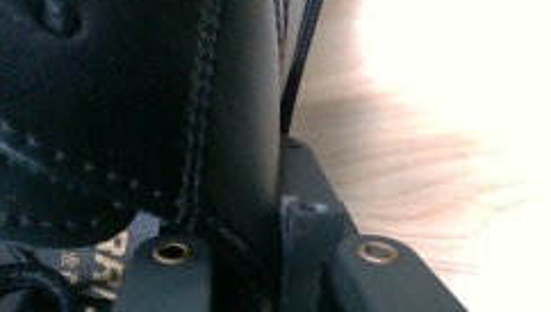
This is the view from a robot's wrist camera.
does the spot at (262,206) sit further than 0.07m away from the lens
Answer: Yes
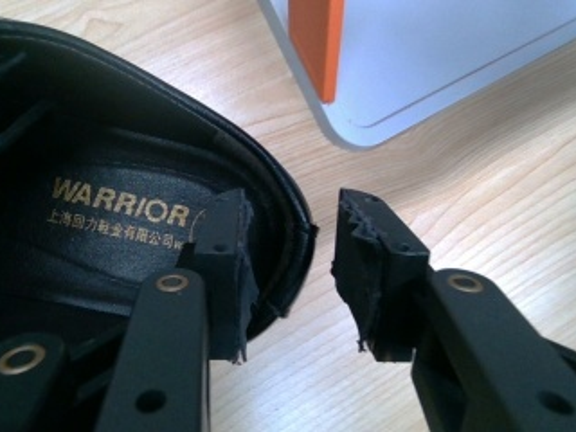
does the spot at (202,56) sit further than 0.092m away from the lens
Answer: Yes
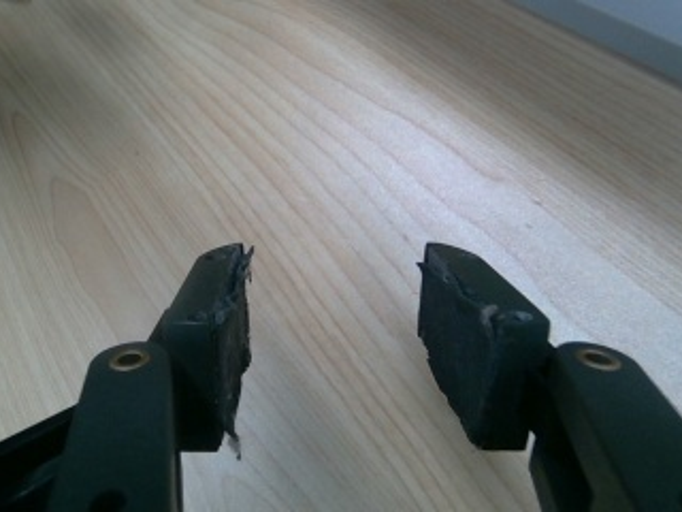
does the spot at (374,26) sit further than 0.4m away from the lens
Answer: No
